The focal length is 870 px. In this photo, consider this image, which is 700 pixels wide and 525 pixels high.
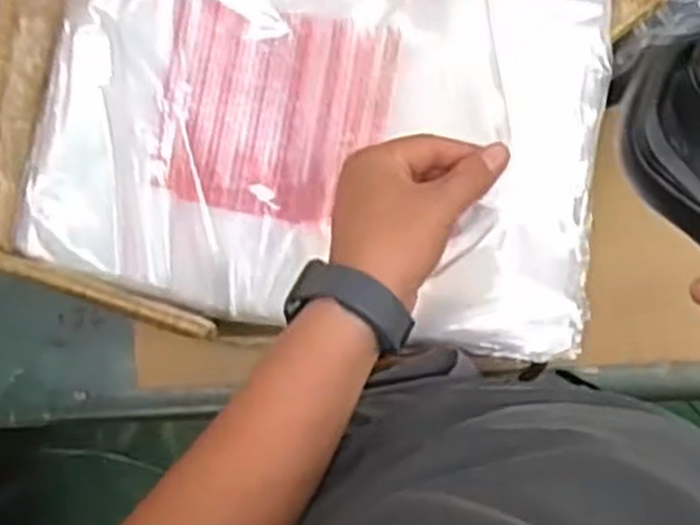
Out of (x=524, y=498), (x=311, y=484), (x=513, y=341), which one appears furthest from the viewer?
(x=513, y=341)

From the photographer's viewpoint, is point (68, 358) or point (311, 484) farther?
point (68, 358)

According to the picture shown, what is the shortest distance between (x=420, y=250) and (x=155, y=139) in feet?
0.801

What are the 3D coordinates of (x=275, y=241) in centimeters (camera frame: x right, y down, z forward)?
(-5.3, -1.6, 66.0)

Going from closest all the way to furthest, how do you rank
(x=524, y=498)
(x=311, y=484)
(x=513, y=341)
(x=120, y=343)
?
(x=524, y=498), (x=311, y=484), (x=513, y=341), (x=120, y=343)

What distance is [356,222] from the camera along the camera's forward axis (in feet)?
1.643

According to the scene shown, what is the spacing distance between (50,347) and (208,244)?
0.207m

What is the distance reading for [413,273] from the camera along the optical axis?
491 millimetres

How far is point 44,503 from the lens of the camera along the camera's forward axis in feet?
4.556

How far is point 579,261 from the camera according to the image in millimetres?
648

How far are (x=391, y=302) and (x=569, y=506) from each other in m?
0.190

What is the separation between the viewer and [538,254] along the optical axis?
25.22 inches

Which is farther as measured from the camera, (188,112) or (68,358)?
(68,358)

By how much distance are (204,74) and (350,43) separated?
0.359 feet

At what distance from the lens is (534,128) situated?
2.137 ft

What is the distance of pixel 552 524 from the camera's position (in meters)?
0.291

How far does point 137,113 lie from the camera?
0.635m

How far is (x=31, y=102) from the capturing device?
1.971 ft

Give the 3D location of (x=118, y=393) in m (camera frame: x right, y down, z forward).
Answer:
(-0.187, 0.107, 0.752)

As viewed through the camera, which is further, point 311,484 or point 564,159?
point 564,159

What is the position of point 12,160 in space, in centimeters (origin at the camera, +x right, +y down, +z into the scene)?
(-20.4, -6.3, 56.3)

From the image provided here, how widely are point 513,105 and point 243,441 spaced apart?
0.342m

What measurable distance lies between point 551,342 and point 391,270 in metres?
0.196
